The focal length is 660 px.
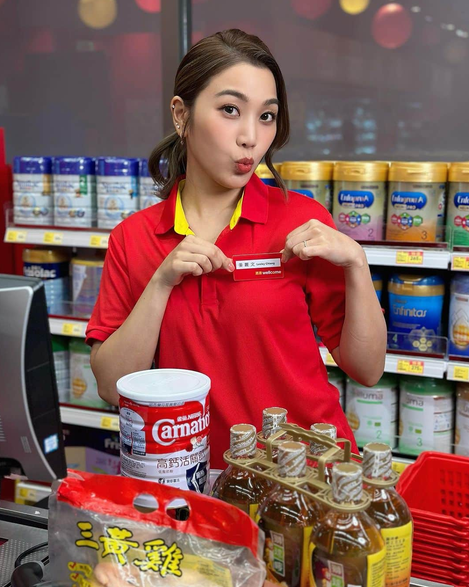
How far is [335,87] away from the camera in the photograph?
132 inches

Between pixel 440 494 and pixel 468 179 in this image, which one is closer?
pixel 440 494

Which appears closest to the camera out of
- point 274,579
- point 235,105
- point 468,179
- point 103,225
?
point 274,579

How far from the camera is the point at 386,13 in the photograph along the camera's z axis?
3210 mm

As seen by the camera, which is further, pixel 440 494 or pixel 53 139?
pixel 53 139

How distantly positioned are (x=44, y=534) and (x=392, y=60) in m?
2.79

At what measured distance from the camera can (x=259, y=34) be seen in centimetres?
353

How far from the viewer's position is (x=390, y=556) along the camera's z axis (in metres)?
0.77

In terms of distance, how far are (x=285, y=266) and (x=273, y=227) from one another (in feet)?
0.32

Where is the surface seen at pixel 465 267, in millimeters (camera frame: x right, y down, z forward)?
(811, -92, 2318)

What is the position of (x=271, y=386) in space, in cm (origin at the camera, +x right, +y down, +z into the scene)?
(8, 19, 136)

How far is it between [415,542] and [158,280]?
0.64m

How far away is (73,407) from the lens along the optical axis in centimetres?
315

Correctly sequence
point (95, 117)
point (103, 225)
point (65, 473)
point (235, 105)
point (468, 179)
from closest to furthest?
point (65, 473)
point (235, 105)
point (468, 179)
point (103, 225)
point (95, 117)

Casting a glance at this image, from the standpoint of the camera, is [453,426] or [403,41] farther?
[403,41]

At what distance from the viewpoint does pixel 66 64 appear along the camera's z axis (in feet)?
13.5

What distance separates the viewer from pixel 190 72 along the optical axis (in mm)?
1328

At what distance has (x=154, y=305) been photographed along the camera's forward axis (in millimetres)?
1284

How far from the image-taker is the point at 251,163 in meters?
1.27

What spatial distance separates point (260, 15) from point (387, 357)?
6.75 ft

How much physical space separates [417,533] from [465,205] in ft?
4.92

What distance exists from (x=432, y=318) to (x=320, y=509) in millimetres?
1788

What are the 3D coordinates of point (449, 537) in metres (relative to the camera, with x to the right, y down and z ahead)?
(0.35, 0.40, 1.07)
